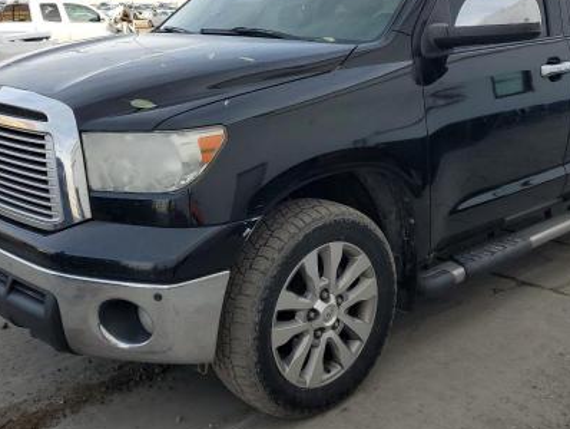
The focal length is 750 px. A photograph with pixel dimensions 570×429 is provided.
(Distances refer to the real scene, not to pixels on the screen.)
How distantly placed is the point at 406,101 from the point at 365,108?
227mm

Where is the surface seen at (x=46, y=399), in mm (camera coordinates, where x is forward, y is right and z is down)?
(3103, -956, 741)

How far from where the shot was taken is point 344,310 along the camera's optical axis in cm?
279

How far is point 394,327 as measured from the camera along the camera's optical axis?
12.0ft

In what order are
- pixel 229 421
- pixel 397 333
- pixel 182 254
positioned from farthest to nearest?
pixel 397 333 > pixel 229 421 > pixel 182 254

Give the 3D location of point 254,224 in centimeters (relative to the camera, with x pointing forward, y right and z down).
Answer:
(248, -10, 3)

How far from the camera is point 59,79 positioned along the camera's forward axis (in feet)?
8.88

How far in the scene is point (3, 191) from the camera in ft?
8.99

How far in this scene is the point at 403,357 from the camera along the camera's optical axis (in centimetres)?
333

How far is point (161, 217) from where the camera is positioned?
2.38 m

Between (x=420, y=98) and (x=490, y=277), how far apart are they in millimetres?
1666

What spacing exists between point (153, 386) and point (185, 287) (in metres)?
0.98

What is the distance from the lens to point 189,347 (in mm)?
2461

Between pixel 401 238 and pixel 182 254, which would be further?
pixel 401 238

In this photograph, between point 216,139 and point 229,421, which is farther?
point 229,421

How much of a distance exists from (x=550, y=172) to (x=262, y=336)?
6.33 feet

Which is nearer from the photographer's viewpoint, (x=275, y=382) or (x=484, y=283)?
(x=275, y=382)

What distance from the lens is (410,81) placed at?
9.60 ft

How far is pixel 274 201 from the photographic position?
2.53 m

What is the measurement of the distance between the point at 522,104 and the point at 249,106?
1.52 meters

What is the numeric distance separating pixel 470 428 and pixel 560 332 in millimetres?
1019

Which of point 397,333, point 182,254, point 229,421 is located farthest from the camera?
point 397,333

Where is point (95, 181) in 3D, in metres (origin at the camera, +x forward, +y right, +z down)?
(2.45, -0.61, -0.11)
